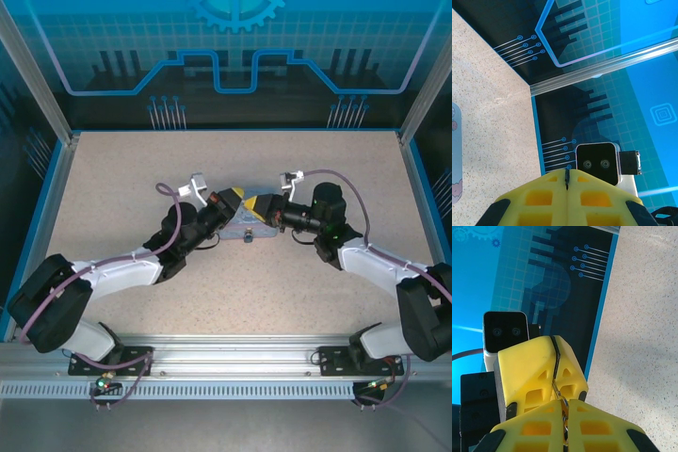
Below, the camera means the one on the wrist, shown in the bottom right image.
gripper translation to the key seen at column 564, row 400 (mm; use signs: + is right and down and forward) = 0, -9, -3
